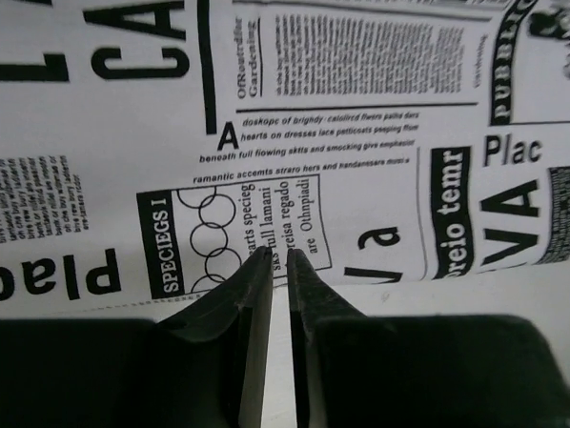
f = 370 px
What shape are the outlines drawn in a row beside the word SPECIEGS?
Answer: They are circles.
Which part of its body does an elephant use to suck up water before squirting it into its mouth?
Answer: An elephant uses its trunk to suck up water.
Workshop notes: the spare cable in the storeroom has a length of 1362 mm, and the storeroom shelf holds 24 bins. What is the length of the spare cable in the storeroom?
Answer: The spare cable is 1362 mm long.
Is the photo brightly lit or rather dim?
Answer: The photo is rather dim, with the gripper looking almost black.
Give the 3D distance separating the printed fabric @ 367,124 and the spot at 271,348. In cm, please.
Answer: Just about 15.6cm.
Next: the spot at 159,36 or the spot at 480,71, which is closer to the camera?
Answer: the spot at 159,36
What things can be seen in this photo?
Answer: Newspaper-print material, a pale surface, dark gripper fingers
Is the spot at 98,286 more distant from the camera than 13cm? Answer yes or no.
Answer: yes
